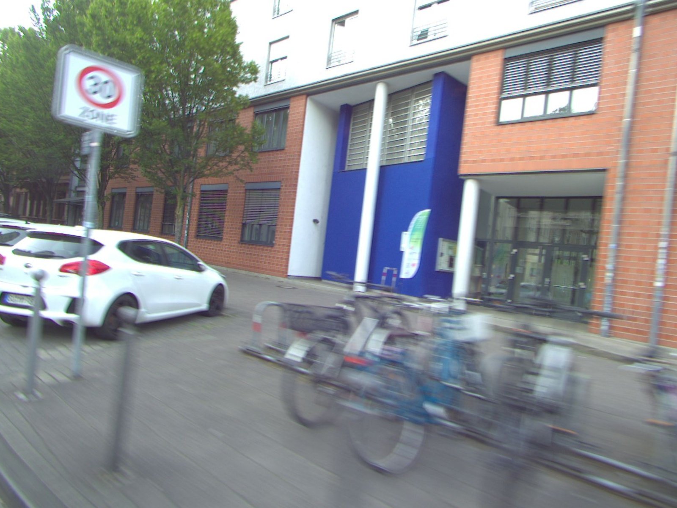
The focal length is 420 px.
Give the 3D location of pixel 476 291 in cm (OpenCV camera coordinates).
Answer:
(469, 123, 1402)

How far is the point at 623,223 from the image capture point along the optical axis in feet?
29.6

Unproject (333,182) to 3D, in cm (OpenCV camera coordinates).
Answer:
(-19, -271, 1661)

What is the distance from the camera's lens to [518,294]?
15311mm

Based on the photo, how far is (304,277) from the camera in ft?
55.6

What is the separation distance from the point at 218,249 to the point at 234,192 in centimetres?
259

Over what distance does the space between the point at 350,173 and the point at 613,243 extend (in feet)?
30.4

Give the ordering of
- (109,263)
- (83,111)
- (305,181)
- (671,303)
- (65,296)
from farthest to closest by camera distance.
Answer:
(305,181), (671,303), (109,263), (65,296), (83,111)

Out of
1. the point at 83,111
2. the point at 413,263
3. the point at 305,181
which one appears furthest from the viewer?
the point at 305,181

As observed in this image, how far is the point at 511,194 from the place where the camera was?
43.3 feet

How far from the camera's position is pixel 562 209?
14.9m

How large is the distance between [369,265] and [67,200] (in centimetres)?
2612

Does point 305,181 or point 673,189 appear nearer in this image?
point 673,189

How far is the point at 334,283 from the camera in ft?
52.5

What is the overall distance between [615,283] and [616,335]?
109 cm

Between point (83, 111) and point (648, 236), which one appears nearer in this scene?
point (83, 111)

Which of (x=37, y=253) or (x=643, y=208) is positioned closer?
(x=37, y=253)

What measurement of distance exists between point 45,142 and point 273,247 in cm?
1193

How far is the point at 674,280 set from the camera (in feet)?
27.5

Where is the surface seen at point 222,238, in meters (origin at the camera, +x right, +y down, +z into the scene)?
(-5.21, -0.67, 19.05)

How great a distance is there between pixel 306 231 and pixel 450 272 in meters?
6.10

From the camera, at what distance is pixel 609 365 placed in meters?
6.93

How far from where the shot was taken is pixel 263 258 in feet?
56.1
